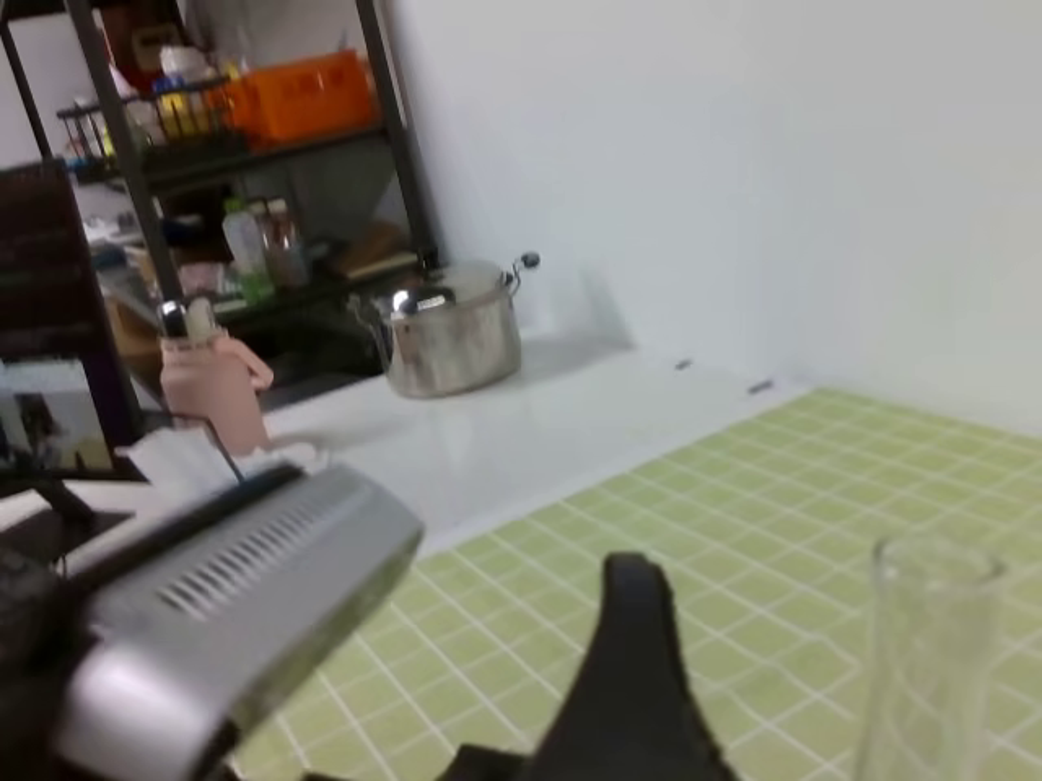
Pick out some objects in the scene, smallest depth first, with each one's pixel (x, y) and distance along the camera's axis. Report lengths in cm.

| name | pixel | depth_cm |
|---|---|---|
| black monitor | [69, 405] | 99.7 |
| pink bottle | [217, 379] | 122.7 |
| silver metal pot | [453, 329] | 139.1 |
| black metal shelf | [207, 166] | 173.8 |
| clear plastic bottle | [243, 233] | 183.4 |
| orange plastic basket | [300, 100] | 185.5 |
| black wire basket | [175, 127] | 186.8 |
| clear plastic bottle | [288, 266] | 189.6 |
| black metal shelf | [124, 285] | 240.3 |

